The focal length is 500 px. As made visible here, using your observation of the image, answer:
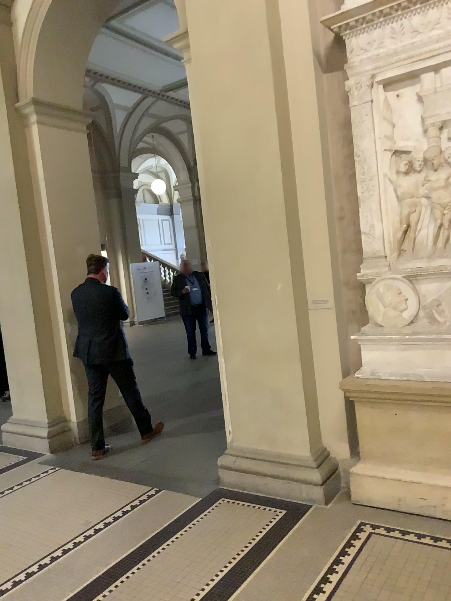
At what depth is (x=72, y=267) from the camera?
4910mm

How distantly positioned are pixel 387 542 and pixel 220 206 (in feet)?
7.33

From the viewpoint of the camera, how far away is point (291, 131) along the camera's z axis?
3.16m

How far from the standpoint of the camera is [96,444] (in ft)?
14.5

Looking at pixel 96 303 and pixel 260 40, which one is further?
pixel 96 303

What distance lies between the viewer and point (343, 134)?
10.5 feet

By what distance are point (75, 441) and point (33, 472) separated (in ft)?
2.18

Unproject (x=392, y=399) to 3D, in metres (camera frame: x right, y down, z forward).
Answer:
(0.97, 0.59, 2.92)

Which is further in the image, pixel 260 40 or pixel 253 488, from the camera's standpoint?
pixel 253 488

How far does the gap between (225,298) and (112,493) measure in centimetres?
160

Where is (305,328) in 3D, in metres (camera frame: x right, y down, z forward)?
(0.51, 0.19, 3.24)

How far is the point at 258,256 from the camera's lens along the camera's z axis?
3246mm

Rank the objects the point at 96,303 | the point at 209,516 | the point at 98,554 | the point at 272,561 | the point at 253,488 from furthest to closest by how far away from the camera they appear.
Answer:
the point at 96,303 → the point at 253,488 → the point at 209,516 → the point at 98,554 → the point at 272,561

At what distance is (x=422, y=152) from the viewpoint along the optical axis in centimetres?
284

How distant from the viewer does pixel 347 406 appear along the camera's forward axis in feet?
10.7

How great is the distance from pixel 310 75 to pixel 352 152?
0.55 m

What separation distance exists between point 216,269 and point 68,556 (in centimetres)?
195

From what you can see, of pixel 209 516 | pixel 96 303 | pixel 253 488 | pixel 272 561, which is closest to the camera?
pixel 272 561

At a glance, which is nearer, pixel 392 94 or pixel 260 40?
pixel 392 94

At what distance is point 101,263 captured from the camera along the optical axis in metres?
4.38

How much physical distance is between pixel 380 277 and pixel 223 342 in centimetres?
115

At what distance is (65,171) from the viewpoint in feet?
16.0

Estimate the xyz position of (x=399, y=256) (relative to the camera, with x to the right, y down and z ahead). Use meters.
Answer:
(1.02, -0.25, 2.95)
